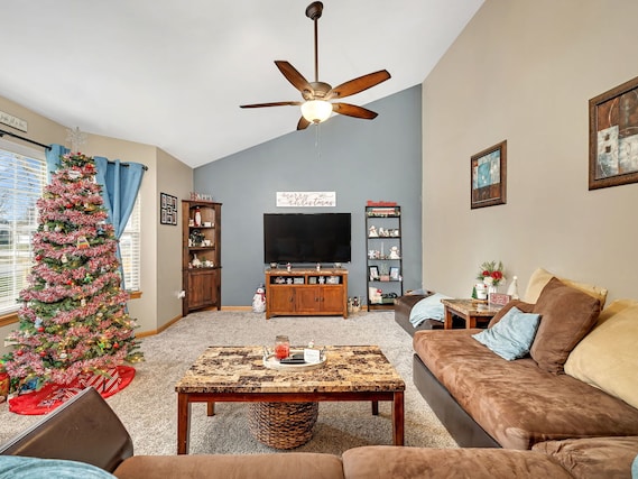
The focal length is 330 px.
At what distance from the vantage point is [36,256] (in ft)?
8.41

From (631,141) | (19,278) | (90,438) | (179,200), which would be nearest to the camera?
(90,438)

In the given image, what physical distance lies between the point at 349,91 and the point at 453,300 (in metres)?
2.31

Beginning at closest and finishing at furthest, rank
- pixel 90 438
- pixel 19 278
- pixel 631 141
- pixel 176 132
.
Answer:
1. pixel 90 438
2. pixel 631 141
3. pixel 19 278
4. pixel 176 132

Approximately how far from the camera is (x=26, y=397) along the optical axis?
2.51 metres

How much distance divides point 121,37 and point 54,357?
2.47 m

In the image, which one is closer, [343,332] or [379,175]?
[343,332]

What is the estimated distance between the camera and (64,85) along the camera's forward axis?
9.21 ft

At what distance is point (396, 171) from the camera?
5773 millimetres

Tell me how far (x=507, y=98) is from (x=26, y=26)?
154 inches

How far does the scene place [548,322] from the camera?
2.01m

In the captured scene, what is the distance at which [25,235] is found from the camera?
3107 mm

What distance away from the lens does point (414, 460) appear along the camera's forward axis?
1.12 meters

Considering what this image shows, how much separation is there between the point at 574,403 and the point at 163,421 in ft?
7.87

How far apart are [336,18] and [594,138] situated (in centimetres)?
235

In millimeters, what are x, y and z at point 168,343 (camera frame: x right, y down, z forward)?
(-1795, 1244, 3886)

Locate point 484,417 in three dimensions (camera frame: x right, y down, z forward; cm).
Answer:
(80, 86, 160)

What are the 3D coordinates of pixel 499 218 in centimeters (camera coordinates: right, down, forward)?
(186, -22, 342)

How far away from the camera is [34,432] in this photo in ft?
3.18

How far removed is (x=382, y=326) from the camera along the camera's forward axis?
4683 millimetres

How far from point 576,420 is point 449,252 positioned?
3.31 m

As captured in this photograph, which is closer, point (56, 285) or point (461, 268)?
point (56, 285)
